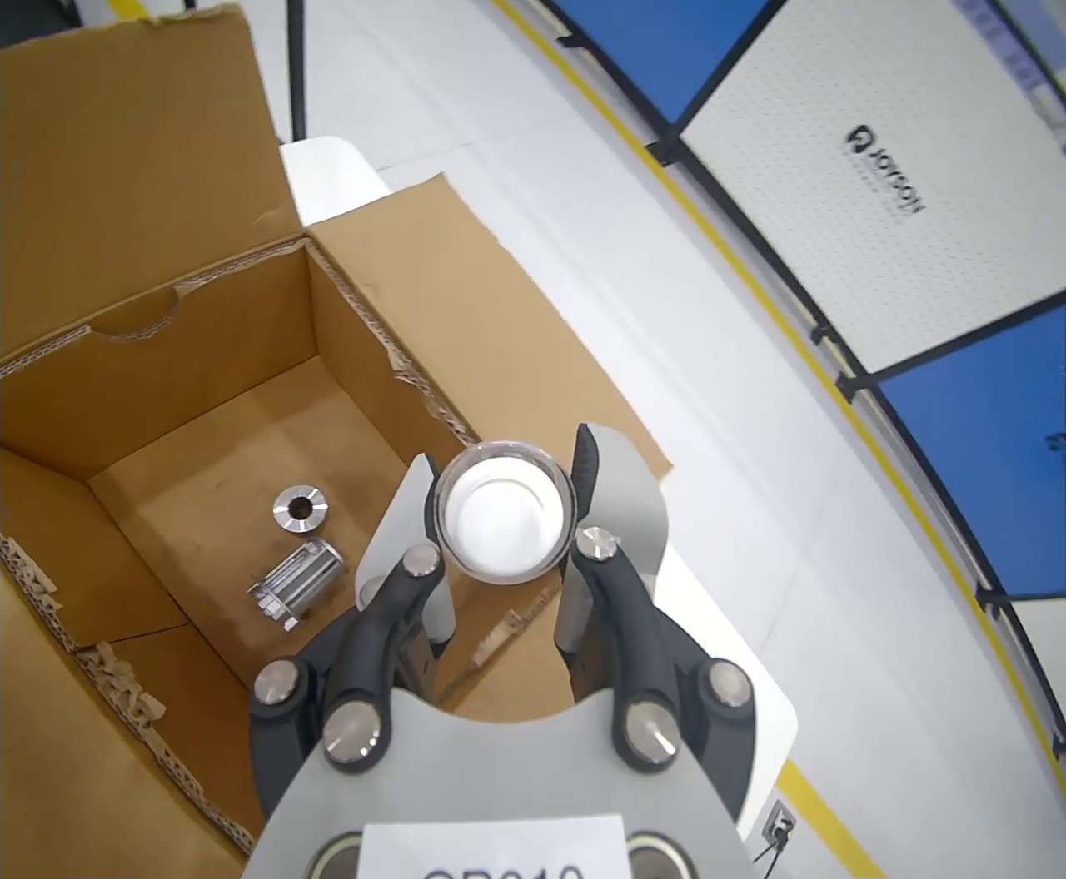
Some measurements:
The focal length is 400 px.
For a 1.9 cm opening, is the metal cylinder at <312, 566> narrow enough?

no

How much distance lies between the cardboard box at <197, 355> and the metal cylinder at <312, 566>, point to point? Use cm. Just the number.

18.5

